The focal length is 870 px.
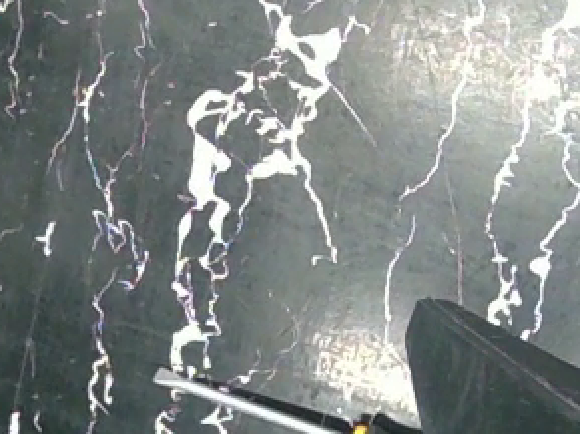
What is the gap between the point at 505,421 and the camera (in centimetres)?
11.0

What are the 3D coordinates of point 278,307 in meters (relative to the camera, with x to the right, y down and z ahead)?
(-0.006, 0.039, 0.373)

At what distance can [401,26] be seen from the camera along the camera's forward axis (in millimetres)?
355

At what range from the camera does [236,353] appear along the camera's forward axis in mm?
379

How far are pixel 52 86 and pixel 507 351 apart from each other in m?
0.317

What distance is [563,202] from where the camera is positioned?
1.135 feet

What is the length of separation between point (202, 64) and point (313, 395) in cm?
15.0

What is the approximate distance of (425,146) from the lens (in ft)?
1.169

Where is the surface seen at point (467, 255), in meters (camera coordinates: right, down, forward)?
(0.069, 0.015, 0.355)

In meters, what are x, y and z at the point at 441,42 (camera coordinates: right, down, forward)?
(0.059, -0.069, 0.352)

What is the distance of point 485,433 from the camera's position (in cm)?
11.7

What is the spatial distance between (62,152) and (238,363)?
12.5 centimetres

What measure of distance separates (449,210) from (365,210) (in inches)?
1.30

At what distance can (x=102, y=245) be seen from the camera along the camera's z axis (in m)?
0.389

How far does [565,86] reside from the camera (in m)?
0.343

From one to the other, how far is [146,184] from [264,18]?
8.9cm

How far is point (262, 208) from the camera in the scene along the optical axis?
1.221ft

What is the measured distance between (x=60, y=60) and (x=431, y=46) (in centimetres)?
16.5

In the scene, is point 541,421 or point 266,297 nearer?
point 541,421
